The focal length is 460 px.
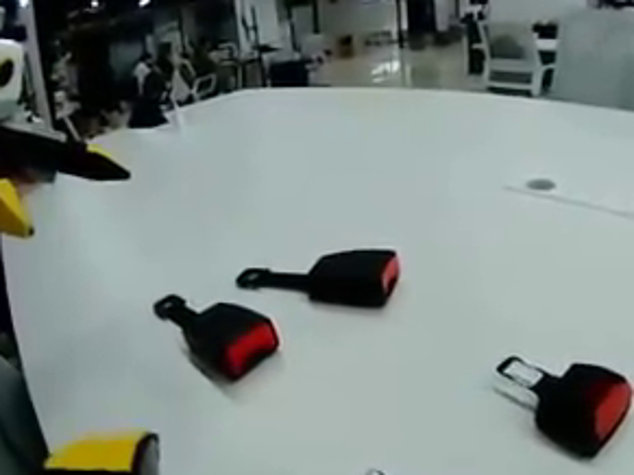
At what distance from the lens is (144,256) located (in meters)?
0.548

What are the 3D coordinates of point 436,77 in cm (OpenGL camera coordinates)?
(138.2, 191.7, -510.7)

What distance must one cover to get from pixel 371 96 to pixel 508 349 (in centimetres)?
111.5

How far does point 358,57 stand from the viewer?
5.938 m

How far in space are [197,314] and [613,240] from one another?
0.408 m

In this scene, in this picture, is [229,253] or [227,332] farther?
[229,253]

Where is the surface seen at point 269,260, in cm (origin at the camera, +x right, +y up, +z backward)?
(-5.1, -2.4, -48.8)

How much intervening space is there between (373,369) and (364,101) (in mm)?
1042

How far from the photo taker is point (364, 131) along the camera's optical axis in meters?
0.933

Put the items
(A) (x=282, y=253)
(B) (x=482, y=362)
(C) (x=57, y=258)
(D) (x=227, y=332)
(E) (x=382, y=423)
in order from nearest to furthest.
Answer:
(E) (x=382, y=423) → (B) (x=482, y=362) → (D) (x=227, y=332) → (A) (x=282, y=253) → (C) (x=57, y=258)

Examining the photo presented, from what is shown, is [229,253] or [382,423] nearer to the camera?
[382,423]

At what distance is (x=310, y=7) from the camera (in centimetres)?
598.7

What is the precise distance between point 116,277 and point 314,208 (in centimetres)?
26.6

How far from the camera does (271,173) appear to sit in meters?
0.760

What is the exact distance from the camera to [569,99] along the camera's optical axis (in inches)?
40.64

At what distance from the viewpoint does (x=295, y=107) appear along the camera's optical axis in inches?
51.78

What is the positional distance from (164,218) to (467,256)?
436 mm

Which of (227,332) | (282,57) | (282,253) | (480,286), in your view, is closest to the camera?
(227,332)

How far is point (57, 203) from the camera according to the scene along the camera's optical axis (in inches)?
33.55

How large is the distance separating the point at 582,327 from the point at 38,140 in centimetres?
45.9

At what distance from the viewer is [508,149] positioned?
709 millimetres

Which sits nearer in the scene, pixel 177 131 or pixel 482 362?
pixel 482 362

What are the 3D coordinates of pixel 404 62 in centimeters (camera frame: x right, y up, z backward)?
(107.3, 227.3, -556.2)
